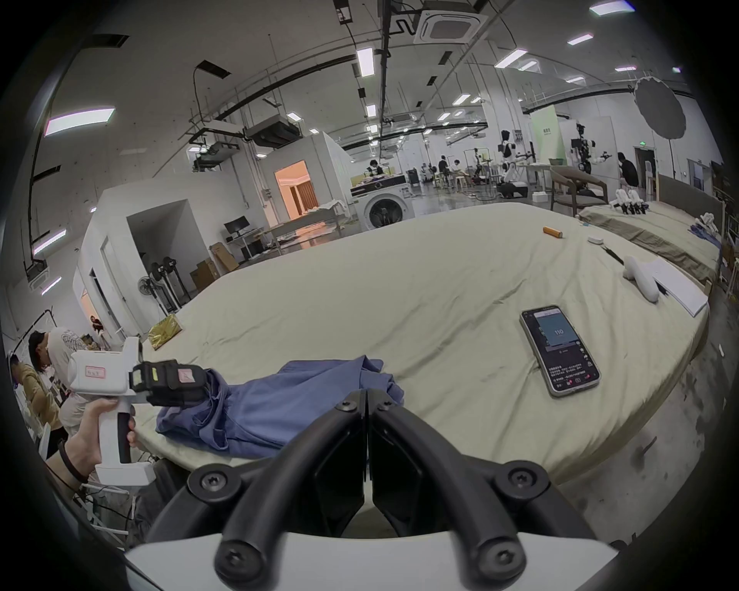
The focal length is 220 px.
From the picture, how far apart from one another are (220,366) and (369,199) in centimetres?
208.4

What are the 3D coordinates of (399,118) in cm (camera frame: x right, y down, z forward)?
(113.2, -671.6, 645.4)

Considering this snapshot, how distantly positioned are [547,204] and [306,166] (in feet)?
22.05

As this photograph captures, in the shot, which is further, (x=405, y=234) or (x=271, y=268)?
(x=271, y=268)

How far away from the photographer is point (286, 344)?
0.42m

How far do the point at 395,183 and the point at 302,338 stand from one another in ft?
6.76

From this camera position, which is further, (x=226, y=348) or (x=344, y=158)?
(x=344, y=158)

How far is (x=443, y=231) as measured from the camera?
778mm

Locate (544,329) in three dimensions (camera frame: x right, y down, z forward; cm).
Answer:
(24.8, 4.7, 24.3)

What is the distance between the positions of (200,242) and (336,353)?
6226 millimetres

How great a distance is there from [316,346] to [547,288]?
447mm

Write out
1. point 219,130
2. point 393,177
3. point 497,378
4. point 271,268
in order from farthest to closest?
point 219,130, point 393,177, point 271,268, point 497,378

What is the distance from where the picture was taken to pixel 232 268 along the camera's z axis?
515.7cm

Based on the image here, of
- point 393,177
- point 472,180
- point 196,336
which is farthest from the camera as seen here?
point 472,180

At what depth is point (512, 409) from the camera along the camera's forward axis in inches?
7.18

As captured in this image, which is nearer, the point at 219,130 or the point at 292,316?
the point at 292,316

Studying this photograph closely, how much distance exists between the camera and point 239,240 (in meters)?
5.67

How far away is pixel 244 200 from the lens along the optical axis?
584.7 centimetres

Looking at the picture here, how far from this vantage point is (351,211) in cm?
696.7

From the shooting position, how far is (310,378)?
29.7 centimetres

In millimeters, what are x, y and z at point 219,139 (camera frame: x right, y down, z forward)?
(-4433, -4633, 4336)

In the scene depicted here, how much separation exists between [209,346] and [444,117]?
942.9 cm

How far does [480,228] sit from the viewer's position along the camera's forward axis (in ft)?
2.31
